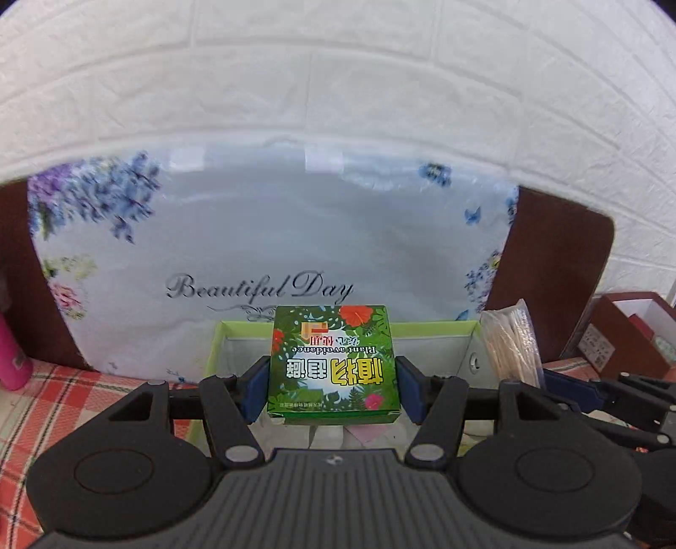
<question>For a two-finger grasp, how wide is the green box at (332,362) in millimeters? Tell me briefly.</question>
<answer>55 millimetres wide.</answer>
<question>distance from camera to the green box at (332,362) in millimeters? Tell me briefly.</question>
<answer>Close to 137 millimetres.</answer>
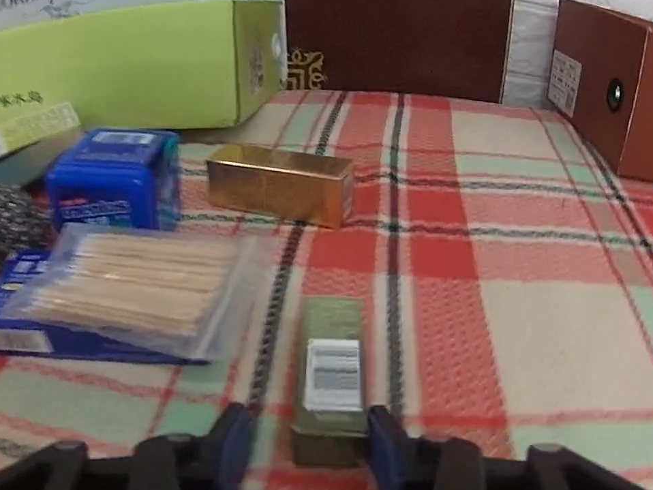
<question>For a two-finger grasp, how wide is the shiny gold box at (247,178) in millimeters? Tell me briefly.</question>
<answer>35 millimetres wide.</answer>
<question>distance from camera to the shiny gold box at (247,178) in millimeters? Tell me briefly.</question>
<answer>Close to 269 millimetres.</answer>
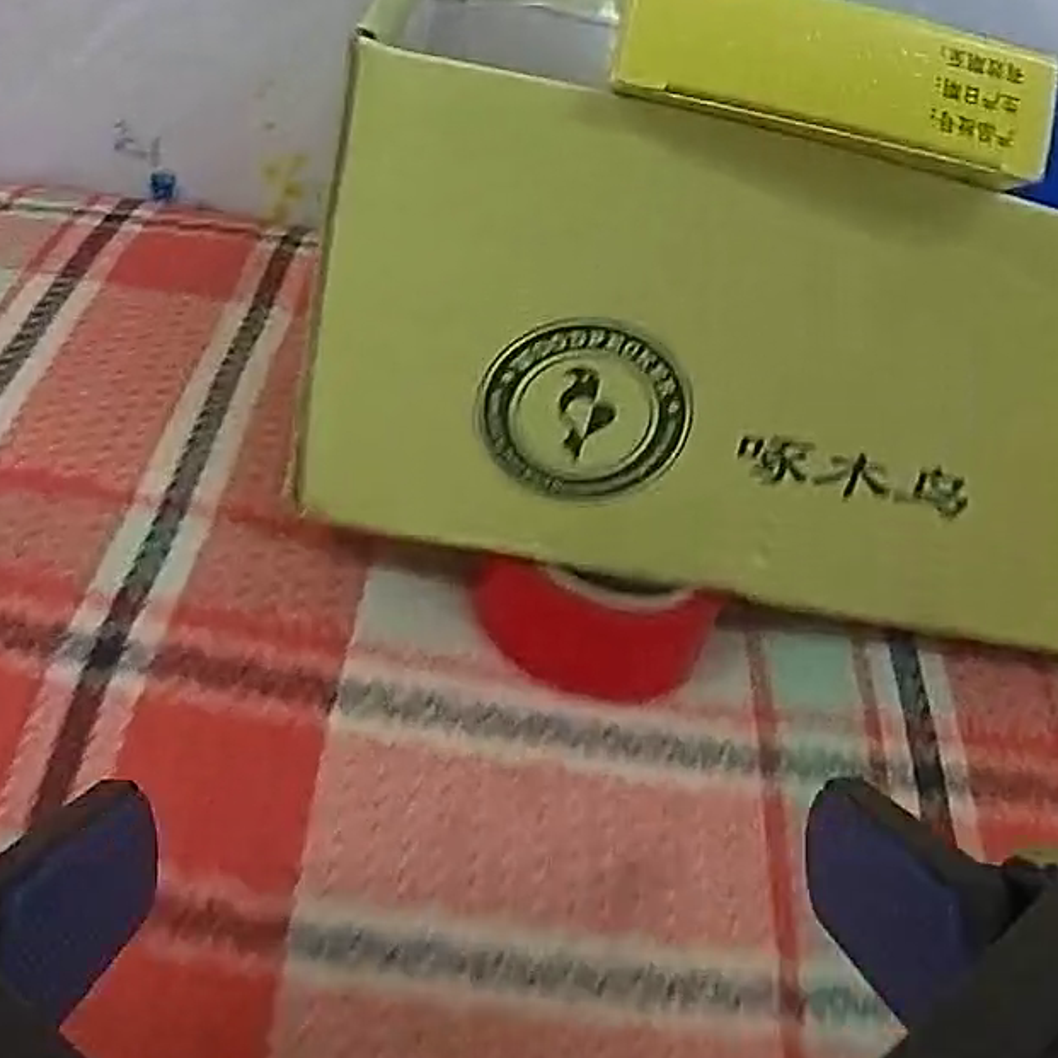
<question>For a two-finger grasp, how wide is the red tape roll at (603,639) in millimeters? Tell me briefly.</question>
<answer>22 millimetres wide.</answer>
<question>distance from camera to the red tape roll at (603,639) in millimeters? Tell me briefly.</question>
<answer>Close to 227 millimetres.</answer>
